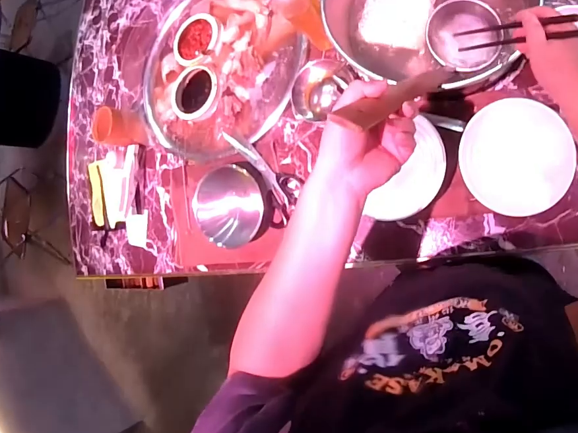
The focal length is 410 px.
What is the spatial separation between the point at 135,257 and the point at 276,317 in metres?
0.664

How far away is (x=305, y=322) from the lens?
1.302 ft

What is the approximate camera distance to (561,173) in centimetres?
48.0

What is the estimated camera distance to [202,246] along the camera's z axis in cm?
83.6

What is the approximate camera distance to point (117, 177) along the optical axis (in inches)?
35.82

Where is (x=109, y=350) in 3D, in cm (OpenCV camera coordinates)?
(-116.4, 80.7, 226.3)

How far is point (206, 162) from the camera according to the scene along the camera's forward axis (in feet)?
2.741

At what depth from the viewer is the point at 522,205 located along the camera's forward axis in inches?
19.96

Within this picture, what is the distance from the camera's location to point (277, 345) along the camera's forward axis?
396 mm

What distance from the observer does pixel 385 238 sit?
671 mm

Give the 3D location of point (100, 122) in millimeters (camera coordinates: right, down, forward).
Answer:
(-449, -211, 853)

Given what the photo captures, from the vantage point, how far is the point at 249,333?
1.361ft

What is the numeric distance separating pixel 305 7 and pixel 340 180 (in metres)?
0.342

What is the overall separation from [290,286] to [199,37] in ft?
2.260

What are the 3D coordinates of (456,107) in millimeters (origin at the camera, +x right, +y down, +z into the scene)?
(266, -181, 602)
